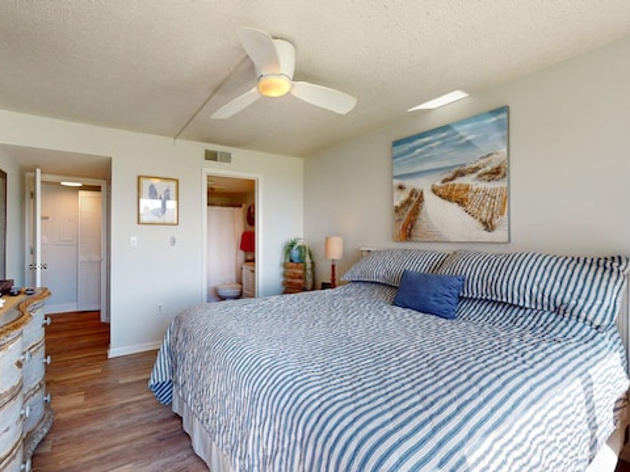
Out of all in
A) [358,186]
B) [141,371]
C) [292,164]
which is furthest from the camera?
[292,164]

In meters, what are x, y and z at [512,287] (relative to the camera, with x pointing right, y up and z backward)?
(1.14, -0.30, -2.03)

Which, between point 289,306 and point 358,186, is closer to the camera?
point 289,306

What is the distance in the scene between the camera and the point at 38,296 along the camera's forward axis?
1.68 m

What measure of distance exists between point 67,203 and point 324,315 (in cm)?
485

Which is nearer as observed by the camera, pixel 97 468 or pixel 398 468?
pixel 398 468

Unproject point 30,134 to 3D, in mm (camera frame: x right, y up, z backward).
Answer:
(-2624, 937, -2659)

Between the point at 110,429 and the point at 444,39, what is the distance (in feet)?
10.2

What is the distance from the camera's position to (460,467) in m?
0.84

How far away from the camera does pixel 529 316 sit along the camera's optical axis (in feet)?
6.37

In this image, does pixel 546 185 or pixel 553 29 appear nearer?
pixel 553 29

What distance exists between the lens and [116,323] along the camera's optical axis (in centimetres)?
313

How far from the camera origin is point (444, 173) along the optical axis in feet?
9.27

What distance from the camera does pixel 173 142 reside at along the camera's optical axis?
3.46 meters

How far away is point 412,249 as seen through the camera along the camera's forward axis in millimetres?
3014

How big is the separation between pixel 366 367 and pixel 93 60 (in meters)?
2.37

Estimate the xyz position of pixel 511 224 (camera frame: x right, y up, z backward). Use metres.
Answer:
(1.39, 0.08, -2.49)

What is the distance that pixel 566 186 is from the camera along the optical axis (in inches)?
88.7

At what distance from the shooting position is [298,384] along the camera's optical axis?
43.8 inches

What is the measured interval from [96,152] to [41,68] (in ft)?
3.84

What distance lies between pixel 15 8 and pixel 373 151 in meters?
2.93

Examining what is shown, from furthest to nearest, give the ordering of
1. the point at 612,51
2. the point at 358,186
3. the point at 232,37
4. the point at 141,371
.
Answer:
the point at 358,186 > the point at 141,371 > the point at 612,51 > the point at 232,37

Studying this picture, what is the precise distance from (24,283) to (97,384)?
6.47 ft
